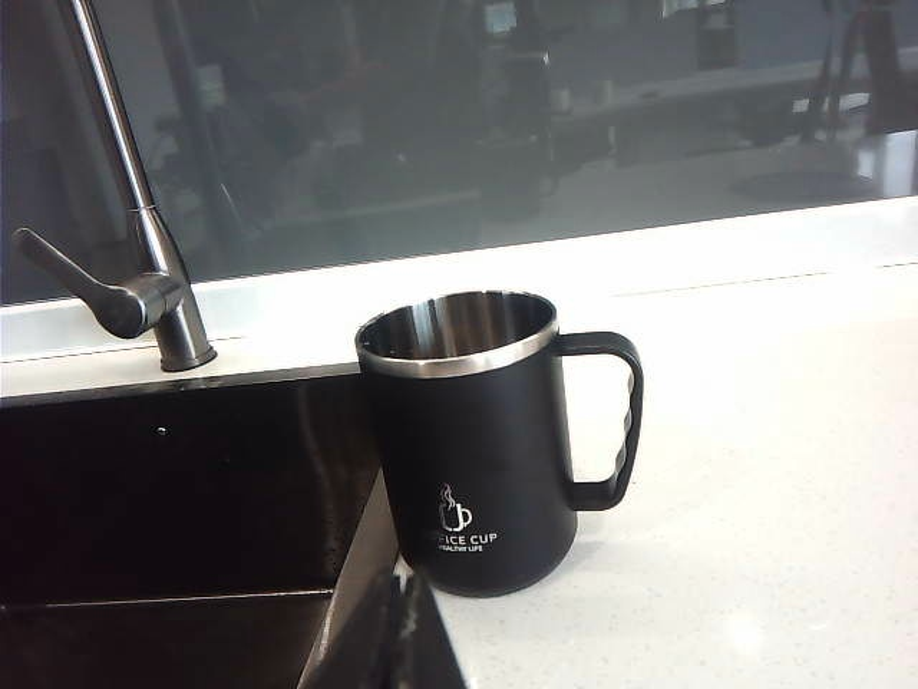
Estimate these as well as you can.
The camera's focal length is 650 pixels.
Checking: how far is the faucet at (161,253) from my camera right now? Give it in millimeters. 562 mm
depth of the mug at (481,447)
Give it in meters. 0.243 m
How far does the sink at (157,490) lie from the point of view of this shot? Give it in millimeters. 549 mm
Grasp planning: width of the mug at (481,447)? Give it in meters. 0.108 m
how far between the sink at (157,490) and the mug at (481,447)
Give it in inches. 16.3 in
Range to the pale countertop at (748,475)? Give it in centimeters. 32.6 cm
